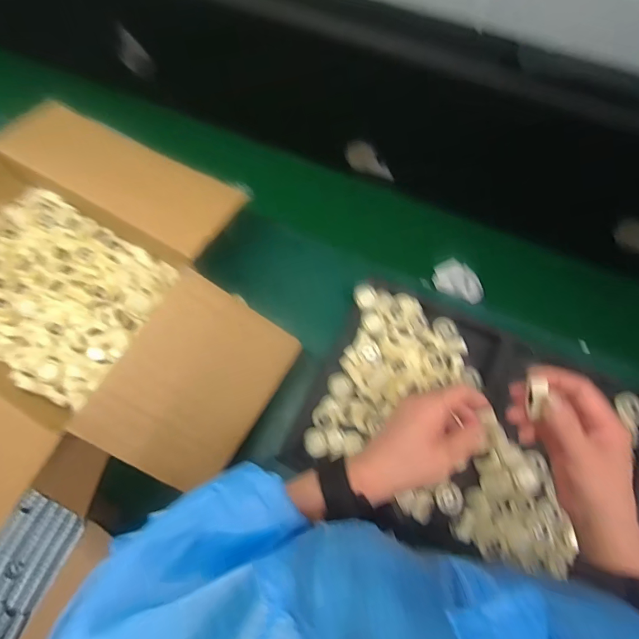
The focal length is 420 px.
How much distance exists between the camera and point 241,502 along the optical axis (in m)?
0.226

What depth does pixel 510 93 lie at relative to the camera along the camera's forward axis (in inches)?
28.12

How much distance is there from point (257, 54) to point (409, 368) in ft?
2.599

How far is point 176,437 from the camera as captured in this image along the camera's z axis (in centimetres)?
48.6

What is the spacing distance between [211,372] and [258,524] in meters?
0.299

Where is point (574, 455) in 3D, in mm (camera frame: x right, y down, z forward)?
(205, 110, 334)

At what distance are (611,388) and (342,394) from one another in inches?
13.54

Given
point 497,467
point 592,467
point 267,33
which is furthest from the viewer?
point 267,33

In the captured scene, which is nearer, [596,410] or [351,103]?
[596,410]

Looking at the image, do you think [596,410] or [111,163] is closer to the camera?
[596,410]

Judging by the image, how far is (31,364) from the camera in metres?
0.538

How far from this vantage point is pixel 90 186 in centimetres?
54.8

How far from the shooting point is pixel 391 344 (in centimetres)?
53.4

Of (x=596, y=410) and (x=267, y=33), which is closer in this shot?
(x=596, y=410)

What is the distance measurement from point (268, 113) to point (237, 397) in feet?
2.417

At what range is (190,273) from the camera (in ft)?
1.641

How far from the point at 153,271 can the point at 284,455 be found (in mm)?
297

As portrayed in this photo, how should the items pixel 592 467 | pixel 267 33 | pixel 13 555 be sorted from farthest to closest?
pixel 267 33 > pixel 13 555 > pixel 592 467

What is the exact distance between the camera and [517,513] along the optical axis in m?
0.488

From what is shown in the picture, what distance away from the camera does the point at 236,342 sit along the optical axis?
0.517m

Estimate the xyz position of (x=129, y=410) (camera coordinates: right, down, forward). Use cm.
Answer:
(-20.9, 10.1, 46.6)

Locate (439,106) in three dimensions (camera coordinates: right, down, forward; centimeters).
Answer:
(23.7, -42.0, 82.6)

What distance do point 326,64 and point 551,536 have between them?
0.936 meters
